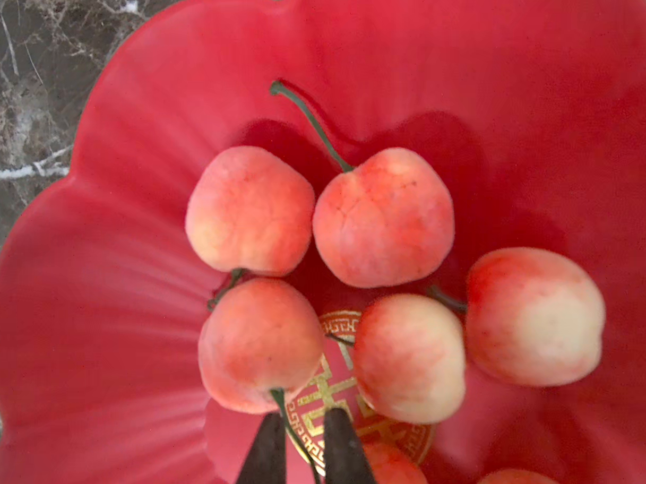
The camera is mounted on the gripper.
### Please report the left/right offset of the fruit stem seen at (279, 88) from the gripper. (in centimeters) Digits only. Positive means left.
0.9

### How much should the hand move in the plane at right angles to the fingers to point right at the red scalloped bowl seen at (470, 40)? (in centimeters) Digits only. Count left and down as positive.
[-4.1, -8.7]

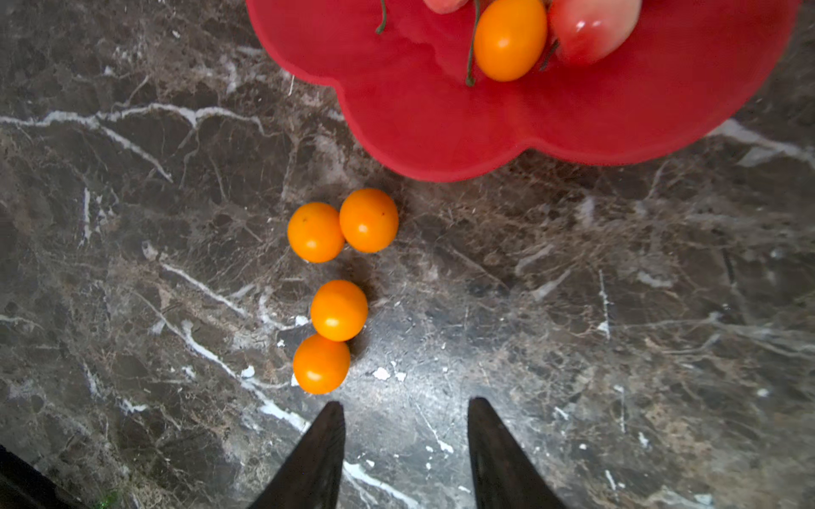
### Please report the left/right offset of the red flower-shaped fruit bowl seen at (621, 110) from the gripper. (in centimeters) Digits only. Count left as positive.
-8.6

### How much should the hand move in the plane at right angles to the fingers to point right at the small orange fruit seen at (369, 216)? (in centimeters) Digits only. Count left and down as positive.
[2.0, -3.7]

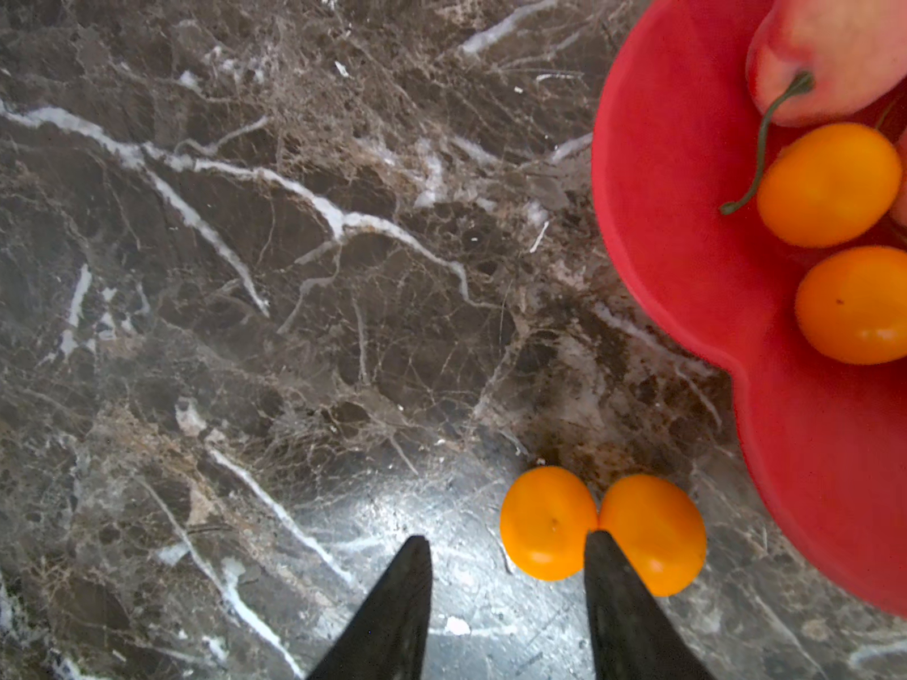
### Please report the left/right offset of the fruit bowl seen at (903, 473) from the gripper. (in centimeters) Digits only. Count left as positive.
-11.0

### How much should the hand move in the plane at right angles to the fingers to point right at the small bright orange oval fruit seen at (828, 190)? (in centimeters) Digits only. Use signs: + is left and down.
[-9.0, -7.5]

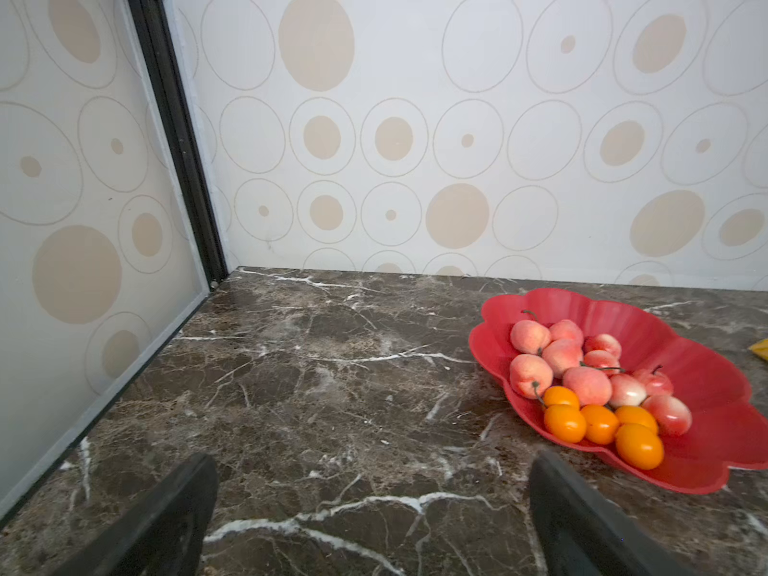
### Please report the left/right offset of the orange fruit seen at (640, 447) from the gripper. (in centimeters) Digits only. Use signs: + is left.
-22.1

